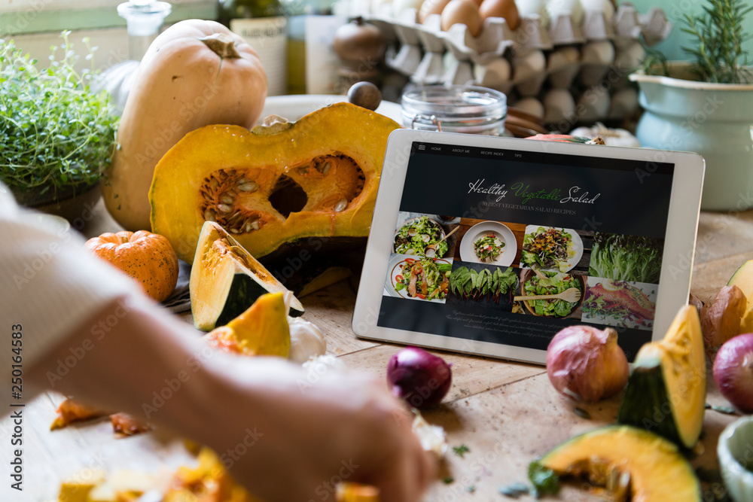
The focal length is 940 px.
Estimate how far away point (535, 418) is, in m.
0.628
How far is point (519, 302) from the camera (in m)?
0.691
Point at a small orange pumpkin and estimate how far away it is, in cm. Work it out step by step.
Pixel: (140, 259)
Endpoints: (92, 237), (177, 280)
Span in the image = √((177 - 92)² + (280 - 237)²) = 95 px
True span ≈ 7.8 cm
Depth = focal length × true span / span in the image = 940 × 7.8 / 95 = 77.2 cm
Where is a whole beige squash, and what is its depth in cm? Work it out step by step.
Pixel: (180, 107)
Endpoints: (106, 205), (233, 33)
Span in the image = √((233 - 106)² + (205 - 33)²) = 214 px
True span ≈ 19.3 cm
Depth = focal length × true span / span in the image = 940 × 19.3 / 214 = 84.8 cm
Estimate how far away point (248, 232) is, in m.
0.794
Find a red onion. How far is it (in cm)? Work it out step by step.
Pixel: (586, 363)
Endpoints: (548, 348), (626, 379)
Span in the image = √((626 - 548)² + (379 - 348)²) = 84 px
True span ≈ 5.7 cm
Depth = focal length × true span / span in the image = 940 × 5.7 / 84 = 63.8 cm
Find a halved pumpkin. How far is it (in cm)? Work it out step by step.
Pixel: (273, 180)
Endpoints: (151, 205), (382, 157)
Span in the image = √((382 - 151)² + (205 - 157)²) = 236 px
True span ≈ 20.0 cm
Depth = focal length × true span / span in the image = 940 × 20.0 / 236 = 79.7 cm
